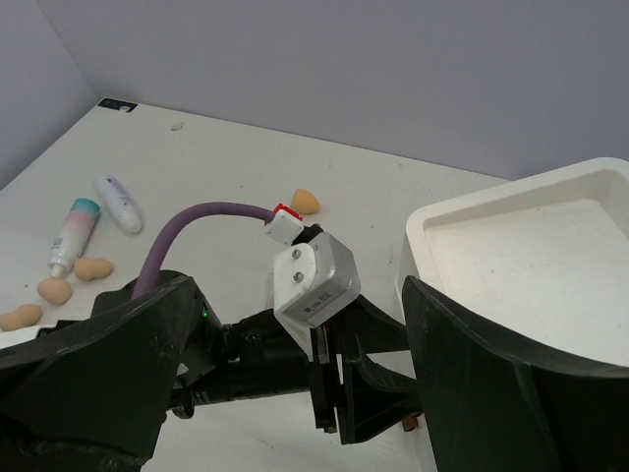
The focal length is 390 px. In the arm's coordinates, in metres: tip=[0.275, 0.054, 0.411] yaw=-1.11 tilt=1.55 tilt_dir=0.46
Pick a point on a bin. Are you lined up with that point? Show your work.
Bin: at (550, 246)
Where the gripper would land, going straight down: (325, 387)
Error right in the image ≈ 0.191 m
Error up in the image ≈ 0.116 m
Image right, in the arm's axes = (cos(yaw), sin(yaw)) = (cos(-1.11), sin(-1.11)) = (0.445, -0.896)
Image up, in the arm's axes = (-sin(yaw), cos(yaw)) = (0.896, 0.445)
Move = error right · image right + error up · image up = 0.191 · (0.445, -0.896) + 0.116 · (0.896, 0.445) = (0.189, -0.120) m
Goal = tip + move = (0.275, 0.054) + (0.189, -0.120) = (0.464, -0.066) m
Length of the move = √(0.189² + (-0.120)²) = 0.224 m
Lined up (within 0.02 m)? 0.224 ≥ 0.02, so no
